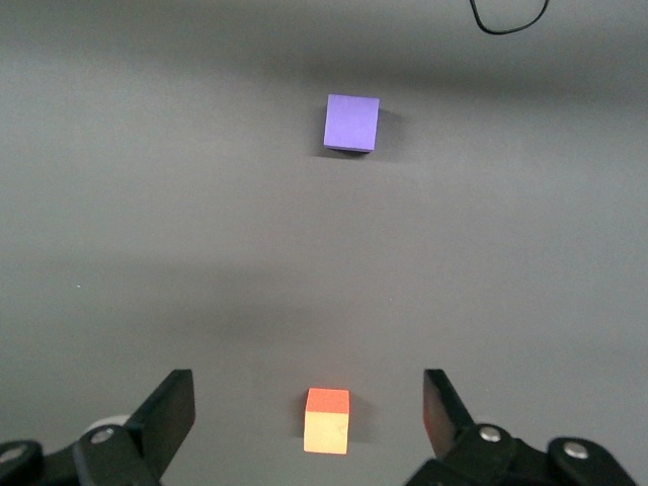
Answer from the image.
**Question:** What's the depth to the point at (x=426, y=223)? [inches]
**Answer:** 21 in

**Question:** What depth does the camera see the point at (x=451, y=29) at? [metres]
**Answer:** 0.50 m

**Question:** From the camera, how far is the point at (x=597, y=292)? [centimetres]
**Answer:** 55 cm

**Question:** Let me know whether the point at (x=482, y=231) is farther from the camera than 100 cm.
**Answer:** nope

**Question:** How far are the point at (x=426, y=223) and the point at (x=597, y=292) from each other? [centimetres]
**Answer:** 26 cm

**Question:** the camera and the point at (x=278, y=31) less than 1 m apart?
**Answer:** yep

